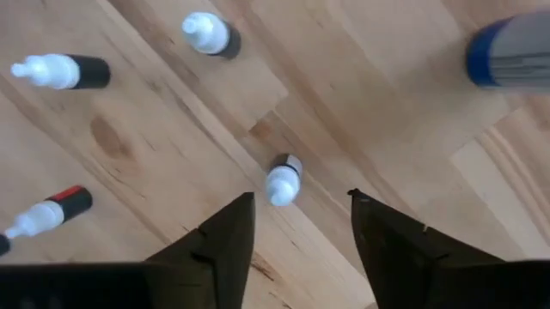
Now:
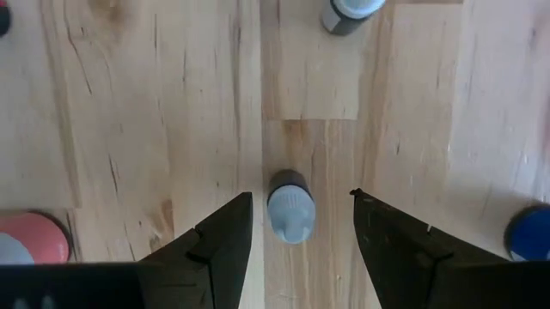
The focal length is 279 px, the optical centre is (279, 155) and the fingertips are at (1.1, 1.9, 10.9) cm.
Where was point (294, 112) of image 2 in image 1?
[250, 121]
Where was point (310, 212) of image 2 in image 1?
[291, 176]
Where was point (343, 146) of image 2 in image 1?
[294, 114]
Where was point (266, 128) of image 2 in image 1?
[244, 143]
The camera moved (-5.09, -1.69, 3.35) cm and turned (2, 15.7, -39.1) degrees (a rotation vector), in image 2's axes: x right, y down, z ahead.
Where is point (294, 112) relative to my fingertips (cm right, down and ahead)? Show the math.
Same point in image 1: (250, 121)
Lens distortion: small
Corrected for the turn = (250, 121) rotated by (-2, -15.7, 39.1) degrees = (202, 91)
Disparity in x = 202 − 294 = -92 px
Pixels from centre = 202 − 279 = -77 px
Depth = (focal length × move right − pixels from centre × move ahead) / disparity = (279 × (-5.09) − (-77) × 3.35) / (-92) = (-1420.11 − (-257.95)) / (-92) = -1162.16 / (-92) = 12.6 cm
Right of the camera = (x − centre x) × depth / focal length = (294 − 279) × 12.6 / 279 = 0.7 cm
Down from the camera = (y − centre y) × depth / focal length = (112 − 155) × 12.6 / 279 = -1.9 cm
Offset = (right, down, depth) − fingertips = (0.7, -1.9, 12.6) − (1.1, 1.9, 10.9) = (-0.4, -3.8, 1.7) cm
Between the fingers? no
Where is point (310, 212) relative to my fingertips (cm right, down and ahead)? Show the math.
Same point in image 1: (291, 176)
Lens distortion: small
Corrected for the turn = (291, 176) rotated by (-2, -15.7, 39.1) degrees = (199, 163)
Disparity in x = 199 − 310 = -111 px
Pixels from centre = 199 − 279 = -80 px
Depth = (focal length × move right − pixels from centre × move ahead) / disparity = (279 × (-5.09) − (-80) × 3.35) / (-111) = (-1420.11 − (-268)) / (-111) = -1152.11 / (-111) = 10.4 cm
Right of the camera = (x − centre x) × depth / focal length = (310 − 279) × 10.4 / 279 = 1.2 cm
Down from the camera = (y − centre y) × depth / focal length = (212 − 155) × 10.4 / 279 = 2.1 cm
Offset = (right, down, depth) − fingertips = (1.2, 2.1, 10.4) − (1.1, 1.9, 10.9) = (0.1, 0.2, -0.5) cm
Between the fingers? yes
